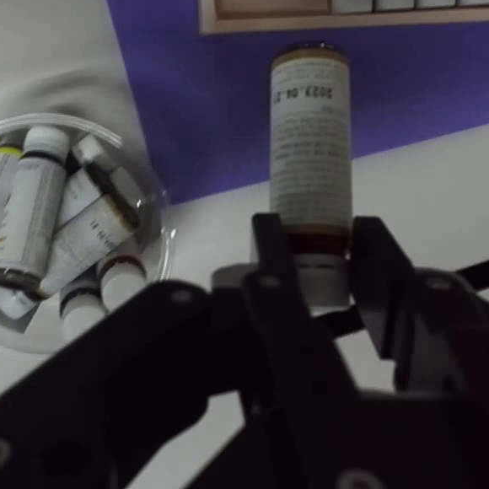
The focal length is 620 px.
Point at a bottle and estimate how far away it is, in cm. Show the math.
Pixel: (308, 77)
Endpoints: (270, 176), (351, 176)
Apparent size = 351 - 270 = 81 px
Physical size ~ 2.3 cm
Depth = focal length * physical size / apparent size = 620 * 2.3 / 81 = 17.6 cm
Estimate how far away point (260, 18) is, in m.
0.325
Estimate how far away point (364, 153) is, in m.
0.374
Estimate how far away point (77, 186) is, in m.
0.290
